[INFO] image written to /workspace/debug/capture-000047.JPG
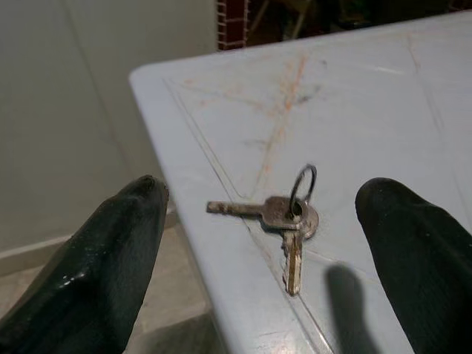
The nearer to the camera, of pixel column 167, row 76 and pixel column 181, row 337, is pixel column 167, row 76.
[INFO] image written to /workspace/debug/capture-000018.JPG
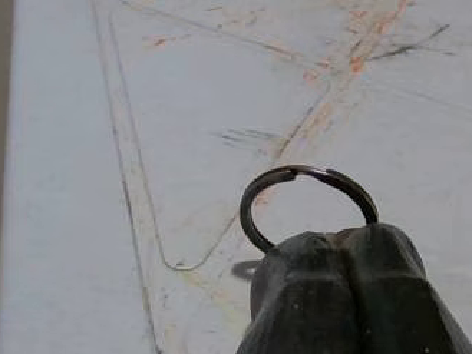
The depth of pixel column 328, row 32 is 0.203 m.
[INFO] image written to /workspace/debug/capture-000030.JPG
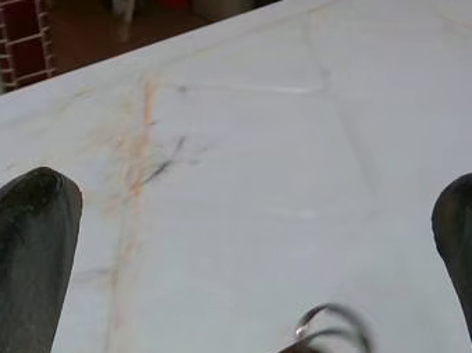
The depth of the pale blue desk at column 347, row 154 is 0.287 m.
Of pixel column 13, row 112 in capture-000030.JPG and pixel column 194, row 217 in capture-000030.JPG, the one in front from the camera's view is pixel column 194, row 217 in capture-000030.JPG.
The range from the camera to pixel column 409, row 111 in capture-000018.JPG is 0.162 m.
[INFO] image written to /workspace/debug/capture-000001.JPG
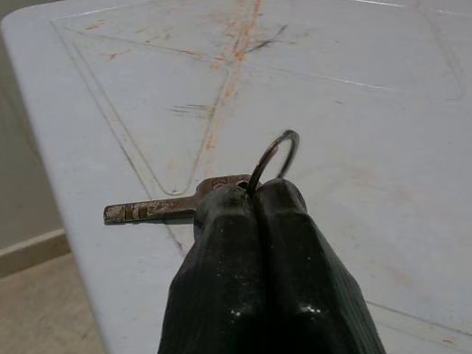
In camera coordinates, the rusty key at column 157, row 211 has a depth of 0.111 m.
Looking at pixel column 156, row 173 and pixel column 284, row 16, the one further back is pixel column 284, row 16.
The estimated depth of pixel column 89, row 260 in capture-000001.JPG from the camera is 0.100 m.
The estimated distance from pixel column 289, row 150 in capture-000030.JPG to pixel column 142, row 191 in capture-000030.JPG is 0.080 m.
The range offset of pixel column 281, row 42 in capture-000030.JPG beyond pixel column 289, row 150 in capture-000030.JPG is 0.102 m.
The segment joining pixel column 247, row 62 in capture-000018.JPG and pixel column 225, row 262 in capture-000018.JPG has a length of 0.088 m.
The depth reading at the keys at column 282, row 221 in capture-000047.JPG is 0.144 m.
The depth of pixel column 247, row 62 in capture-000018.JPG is 0.187 m.
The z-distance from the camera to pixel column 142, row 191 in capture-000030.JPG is 0.255 m.
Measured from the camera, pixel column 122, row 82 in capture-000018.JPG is 0.178 m away.
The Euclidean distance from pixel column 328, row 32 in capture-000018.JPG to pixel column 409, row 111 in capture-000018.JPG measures 0.055 m.
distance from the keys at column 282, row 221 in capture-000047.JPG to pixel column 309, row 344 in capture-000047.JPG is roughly 0.054 m
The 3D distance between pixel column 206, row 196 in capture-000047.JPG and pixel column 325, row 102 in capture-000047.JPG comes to 0.132 m.
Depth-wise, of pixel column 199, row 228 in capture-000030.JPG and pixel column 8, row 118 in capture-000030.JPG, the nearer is pixel column 199, row 228 in capture-000030.JPG.
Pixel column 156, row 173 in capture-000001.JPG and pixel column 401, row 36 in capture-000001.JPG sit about 0.172 m from each other.
